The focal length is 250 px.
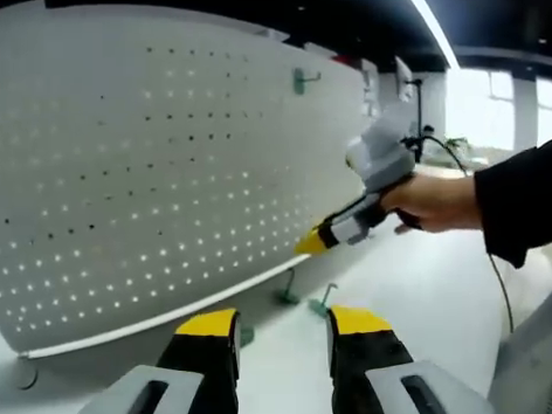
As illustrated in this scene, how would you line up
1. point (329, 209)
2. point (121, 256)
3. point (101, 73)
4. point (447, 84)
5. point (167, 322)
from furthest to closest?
point (447, 84) > point (329, 209) > point (167, 322) > point (121, 256) > point (101, 73)

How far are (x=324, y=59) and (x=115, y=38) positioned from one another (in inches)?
13.46

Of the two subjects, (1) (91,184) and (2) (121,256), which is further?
(2) (121,256)

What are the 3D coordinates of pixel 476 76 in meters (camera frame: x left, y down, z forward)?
(-3.954, -2.489, 3.174)

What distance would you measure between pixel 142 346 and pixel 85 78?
30.7 centimetres

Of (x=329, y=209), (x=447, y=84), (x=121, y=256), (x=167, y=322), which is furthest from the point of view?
(x=447, y=84)

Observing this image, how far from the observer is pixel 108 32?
0.163 meters

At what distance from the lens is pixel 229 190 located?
32.0 centimetres

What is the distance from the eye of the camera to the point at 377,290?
35.7cm

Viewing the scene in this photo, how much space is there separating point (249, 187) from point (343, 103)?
26.3 centimetres

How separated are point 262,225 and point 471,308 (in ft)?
1.183

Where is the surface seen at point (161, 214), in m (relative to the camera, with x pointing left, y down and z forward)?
(0.130, 0.010, 0.264)

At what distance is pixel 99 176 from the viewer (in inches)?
8.10

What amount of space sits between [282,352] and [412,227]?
0.724 ft

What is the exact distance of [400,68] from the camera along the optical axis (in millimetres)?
1658

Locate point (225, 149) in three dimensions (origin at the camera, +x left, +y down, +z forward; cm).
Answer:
(6.4, -7.2, 30.1)

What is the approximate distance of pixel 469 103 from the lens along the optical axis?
11.326 feet

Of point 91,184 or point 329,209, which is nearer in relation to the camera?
point 91,184

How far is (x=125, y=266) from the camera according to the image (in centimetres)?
24.4

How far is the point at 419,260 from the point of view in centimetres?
42.8

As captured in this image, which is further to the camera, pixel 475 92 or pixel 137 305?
pixel 475 92

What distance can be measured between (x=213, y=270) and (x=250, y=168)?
0.491 feet

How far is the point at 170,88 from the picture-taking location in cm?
23.2
